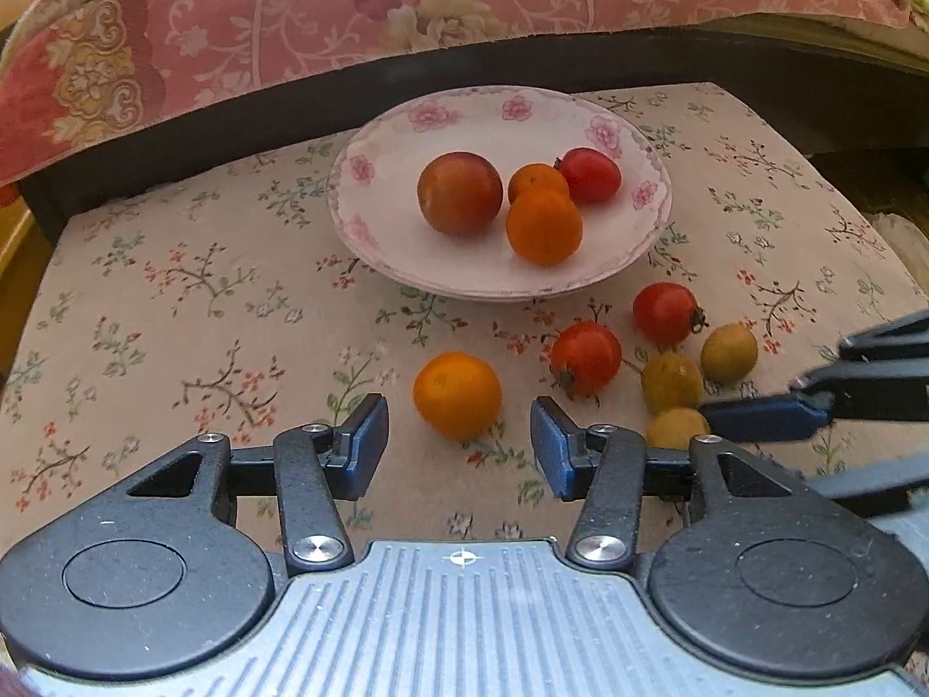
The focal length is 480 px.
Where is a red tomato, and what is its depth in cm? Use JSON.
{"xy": [591, 175], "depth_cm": 24.2}
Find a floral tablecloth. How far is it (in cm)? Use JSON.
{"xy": [174, 279], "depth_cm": 24.6}
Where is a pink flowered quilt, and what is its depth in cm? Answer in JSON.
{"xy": [335, 3], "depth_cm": 27.2}
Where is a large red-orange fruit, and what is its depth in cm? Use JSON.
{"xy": [460, 191], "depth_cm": 22.5}
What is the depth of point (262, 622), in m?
0.04
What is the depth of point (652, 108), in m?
0.34
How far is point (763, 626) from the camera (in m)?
0.04
